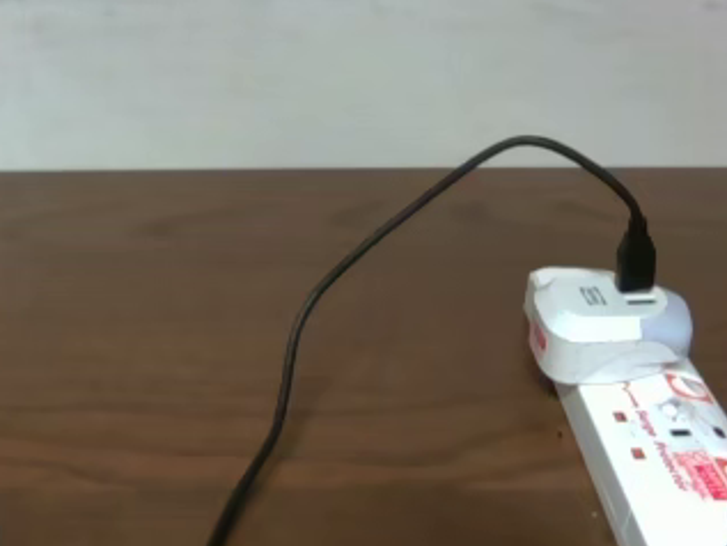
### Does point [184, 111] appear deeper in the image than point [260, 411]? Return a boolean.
true

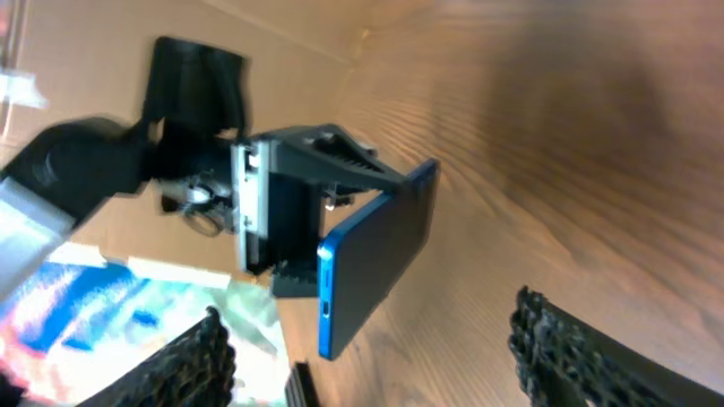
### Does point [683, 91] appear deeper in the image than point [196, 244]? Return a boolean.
false

